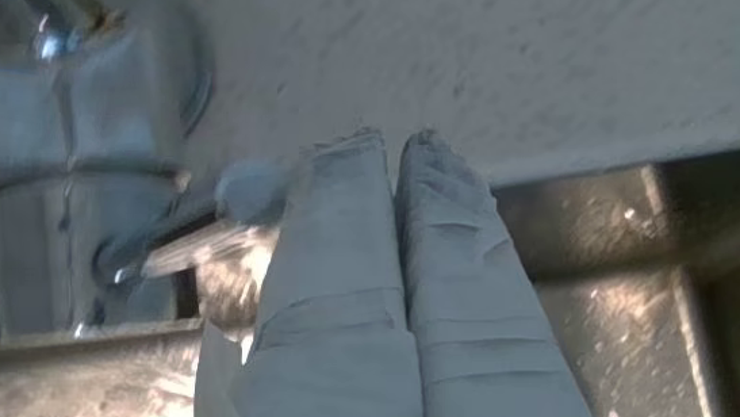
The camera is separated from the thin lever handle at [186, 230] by 187 mm.
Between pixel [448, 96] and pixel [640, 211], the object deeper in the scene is pixel [640, 211].
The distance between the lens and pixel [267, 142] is 271 mm.
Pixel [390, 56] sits 279 mm from the camera.
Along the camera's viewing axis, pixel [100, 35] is 182 mm out.
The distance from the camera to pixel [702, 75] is 279 mm.
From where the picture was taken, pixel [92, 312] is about 182 mm away.
